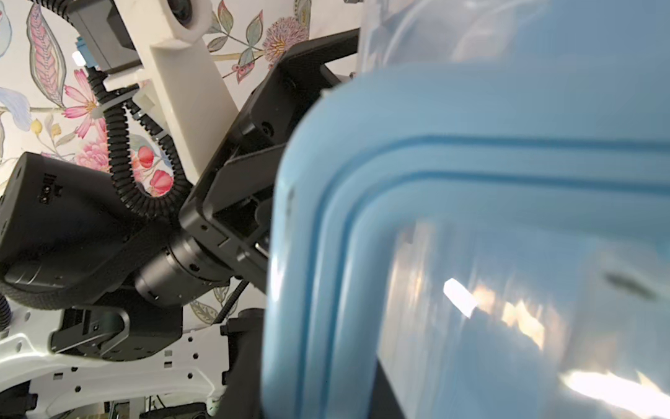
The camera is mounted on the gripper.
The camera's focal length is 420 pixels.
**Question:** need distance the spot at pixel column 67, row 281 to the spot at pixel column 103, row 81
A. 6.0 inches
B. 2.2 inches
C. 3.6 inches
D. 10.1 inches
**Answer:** C.

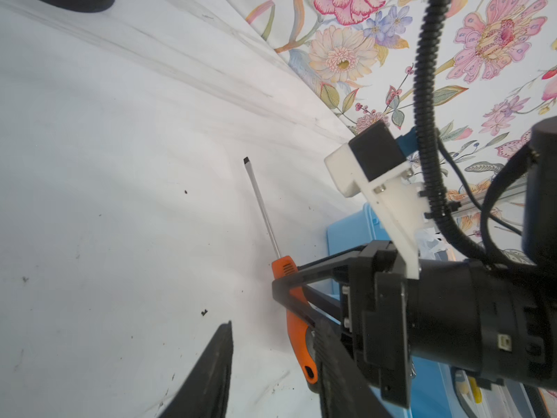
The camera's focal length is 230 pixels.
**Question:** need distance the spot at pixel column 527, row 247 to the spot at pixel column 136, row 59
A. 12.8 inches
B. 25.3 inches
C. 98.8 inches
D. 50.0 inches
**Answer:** A.

